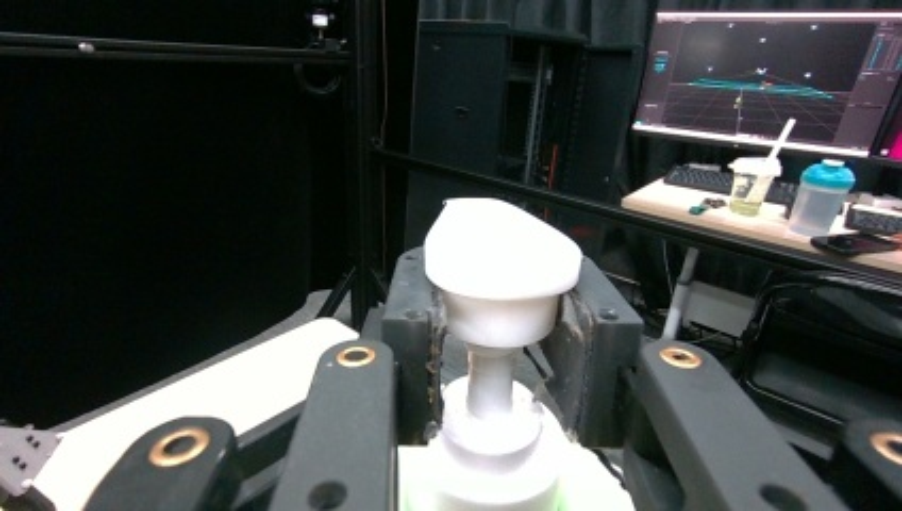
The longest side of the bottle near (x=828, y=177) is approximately 16.3 centimetres.
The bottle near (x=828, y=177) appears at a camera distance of 94.3 centimetres.
